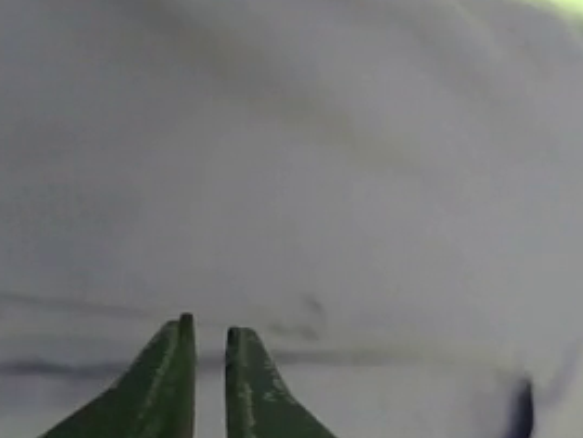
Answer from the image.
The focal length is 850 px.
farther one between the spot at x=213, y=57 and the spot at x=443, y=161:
the spot at x=443, y=161
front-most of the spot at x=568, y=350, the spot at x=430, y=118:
the spot at x=430, y=118
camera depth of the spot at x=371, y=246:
28.5 centimetres
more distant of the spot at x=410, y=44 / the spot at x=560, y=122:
the spot at x=560, y=122
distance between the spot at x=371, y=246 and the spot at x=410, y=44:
6.7 centimetres
